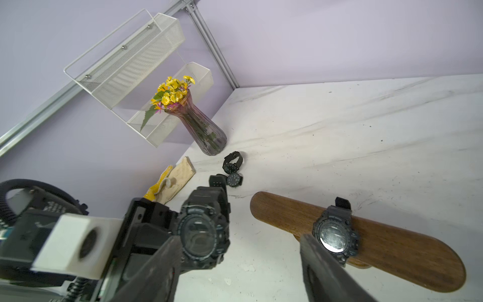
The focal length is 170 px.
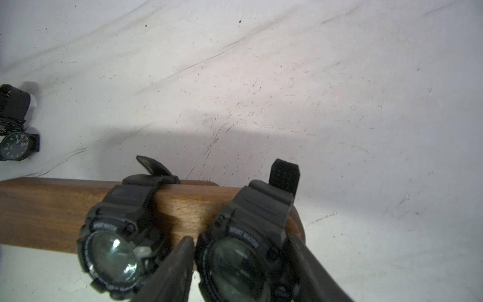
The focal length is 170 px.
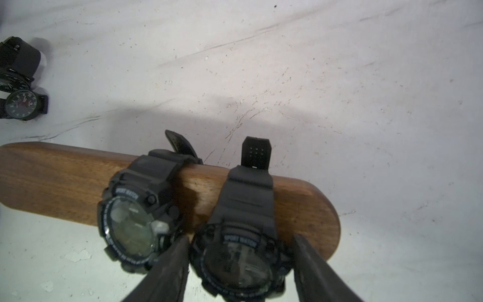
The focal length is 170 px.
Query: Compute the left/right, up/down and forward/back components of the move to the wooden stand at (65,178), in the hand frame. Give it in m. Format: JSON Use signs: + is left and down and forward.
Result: {"left_m": 0.124, "down_m": -0.016, "forward_m": 0.035}
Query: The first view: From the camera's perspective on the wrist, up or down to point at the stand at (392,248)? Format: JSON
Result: {"answer": "down"}
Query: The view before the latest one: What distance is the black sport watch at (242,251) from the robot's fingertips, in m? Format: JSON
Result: {"answer_m": 0.016}
